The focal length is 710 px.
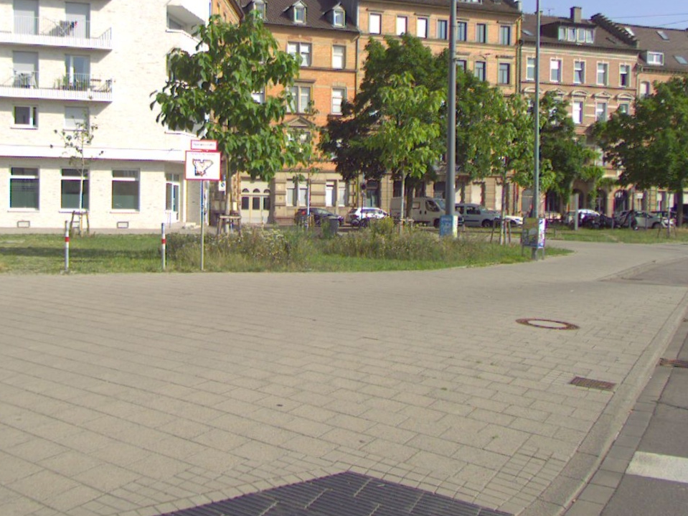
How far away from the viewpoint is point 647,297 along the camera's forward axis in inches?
548

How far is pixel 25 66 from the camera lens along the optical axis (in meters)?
35.4

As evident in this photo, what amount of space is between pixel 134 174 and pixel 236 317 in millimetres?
38283

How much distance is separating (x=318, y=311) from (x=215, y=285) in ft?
8.80

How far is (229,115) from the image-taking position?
15651 mm

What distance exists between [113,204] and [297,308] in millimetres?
31409

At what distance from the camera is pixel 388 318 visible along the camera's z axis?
372 inches

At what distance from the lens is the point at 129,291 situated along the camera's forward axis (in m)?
10.6

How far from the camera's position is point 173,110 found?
15532mm

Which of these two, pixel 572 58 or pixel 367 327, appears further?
pixel 572 58

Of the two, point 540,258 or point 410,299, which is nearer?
point 410,299

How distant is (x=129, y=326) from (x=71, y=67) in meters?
33.0

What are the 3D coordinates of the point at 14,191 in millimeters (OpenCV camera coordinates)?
(-17789, -3412, 36127)

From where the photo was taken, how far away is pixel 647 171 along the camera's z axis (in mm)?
51863

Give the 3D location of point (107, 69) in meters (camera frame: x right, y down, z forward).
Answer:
(-12.90, -9.95, 37.05)

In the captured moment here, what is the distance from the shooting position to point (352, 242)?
2142cm

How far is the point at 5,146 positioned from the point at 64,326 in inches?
1253

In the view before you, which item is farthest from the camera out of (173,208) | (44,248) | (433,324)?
(173,208)

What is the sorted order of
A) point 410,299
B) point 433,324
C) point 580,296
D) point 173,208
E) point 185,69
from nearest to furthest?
point 433,324
point 410,299
point 580,296
point 185,69
point 173,208

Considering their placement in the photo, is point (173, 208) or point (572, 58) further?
point (572, 58)

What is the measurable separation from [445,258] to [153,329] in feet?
42.2

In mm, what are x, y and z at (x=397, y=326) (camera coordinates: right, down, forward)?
(595, 787, 8830)

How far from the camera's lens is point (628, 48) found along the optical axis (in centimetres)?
7185
